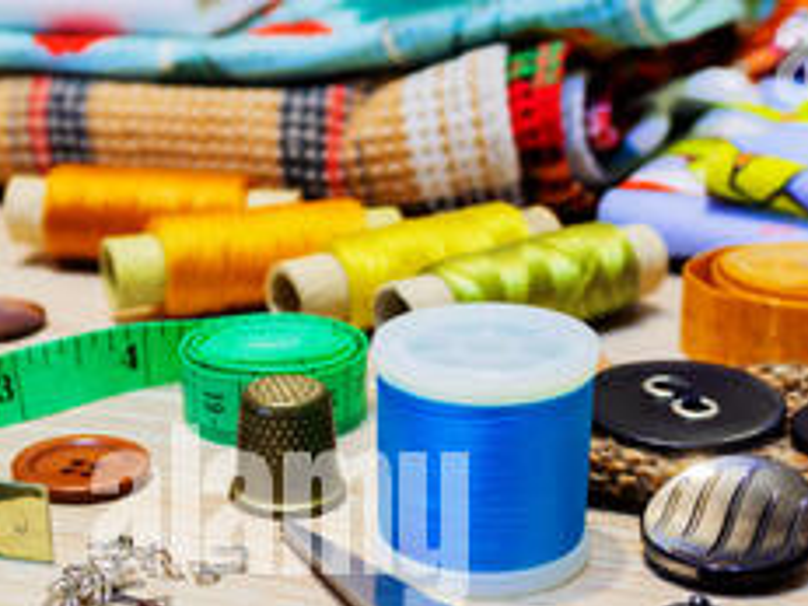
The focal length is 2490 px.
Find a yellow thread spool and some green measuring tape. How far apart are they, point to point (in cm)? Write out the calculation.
Yellow thread spool: pixel (222, 253), depth: about 57.8 cm
Green measuring tape: pixel (96, 380), depth: about 54.8 cm
Offset across the image: about 4.1 cm
Depth offset = 57.8 - 54.8 = 3.0 cm
Straight-line distance = sqrt(offset across the image^2 + depth offset^2) = sqrt(4.1^2 + 3.0^2) = 5.1 cm
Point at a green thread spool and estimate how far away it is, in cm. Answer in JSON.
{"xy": [540, 274], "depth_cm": 55.6}
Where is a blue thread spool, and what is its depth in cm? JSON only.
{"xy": [484, 446], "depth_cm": 45.1}
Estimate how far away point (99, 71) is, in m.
0.650
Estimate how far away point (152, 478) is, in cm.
51.2
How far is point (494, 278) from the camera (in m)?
0.552
